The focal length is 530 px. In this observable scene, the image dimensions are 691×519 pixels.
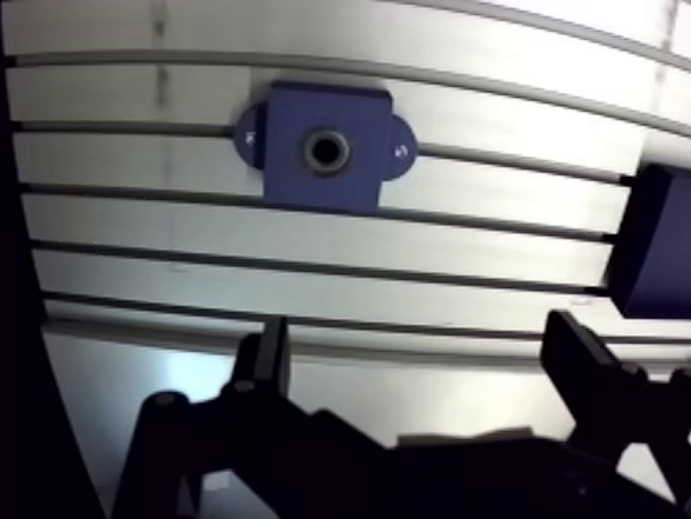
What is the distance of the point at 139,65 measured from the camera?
12.23 inches

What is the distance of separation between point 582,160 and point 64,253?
1.322 ft

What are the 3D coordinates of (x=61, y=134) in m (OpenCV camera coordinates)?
(-0.202, -0.090, 0.332)

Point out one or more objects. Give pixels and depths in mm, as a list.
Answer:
- bearing (311, 149): 320 mm
- slotted table (157, 235): 376 mm
- blue housing (287, 167): 326 mm

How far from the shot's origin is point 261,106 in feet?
1.06

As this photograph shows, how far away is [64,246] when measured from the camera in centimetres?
38.4

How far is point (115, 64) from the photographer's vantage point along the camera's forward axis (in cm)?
31.0

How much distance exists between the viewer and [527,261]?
1.293 ft

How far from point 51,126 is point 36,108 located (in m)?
0.02

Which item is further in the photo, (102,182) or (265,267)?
(265,267)

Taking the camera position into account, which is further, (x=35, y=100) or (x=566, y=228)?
(x=566, y=228)

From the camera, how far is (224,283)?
1.308 ft

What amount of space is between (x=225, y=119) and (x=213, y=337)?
18.3cm

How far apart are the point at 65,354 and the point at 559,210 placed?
1.403ft

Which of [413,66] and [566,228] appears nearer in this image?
[413,66]

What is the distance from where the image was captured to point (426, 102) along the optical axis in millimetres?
330

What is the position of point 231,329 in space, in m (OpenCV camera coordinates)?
(-0.093, 0.057, 0.421)

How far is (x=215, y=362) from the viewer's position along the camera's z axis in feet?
1.38
